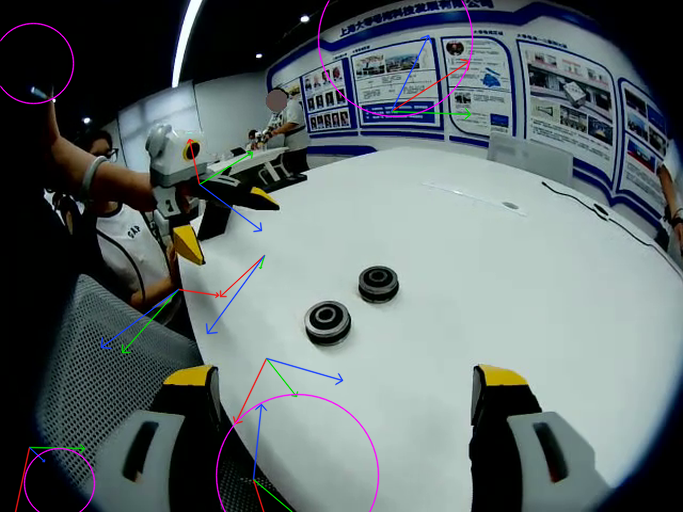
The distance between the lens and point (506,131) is 136.4 centimetres.
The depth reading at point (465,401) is 13.2 centimetres.
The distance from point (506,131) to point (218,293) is 228.4 centimetres.
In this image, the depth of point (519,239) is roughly 29.6 centimetres.
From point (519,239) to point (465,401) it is 29.6 centimetres.
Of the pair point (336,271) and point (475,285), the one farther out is point (336,271).
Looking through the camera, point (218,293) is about 27.3 centimetres away.
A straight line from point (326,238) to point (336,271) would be 8.9 centimetres long.
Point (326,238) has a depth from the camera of 35.6 centimetres.
